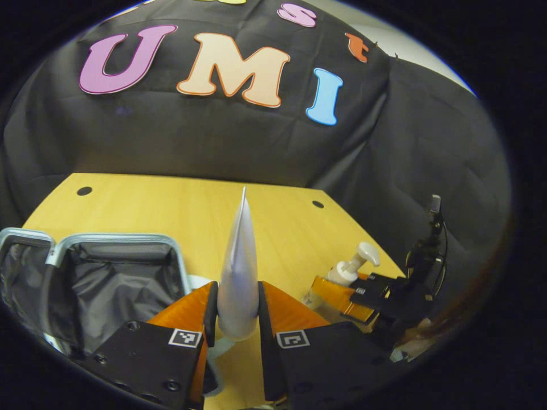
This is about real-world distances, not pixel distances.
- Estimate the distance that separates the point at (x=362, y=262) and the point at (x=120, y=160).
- approximately 694 millimetres
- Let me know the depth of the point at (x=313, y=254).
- approximately 440 millimetres
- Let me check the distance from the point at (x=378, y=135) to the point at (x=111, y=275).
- approximately 1107 millimetres
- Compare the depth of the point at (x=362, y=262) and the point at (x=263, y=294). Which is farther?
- the point at (x=362, y=262)
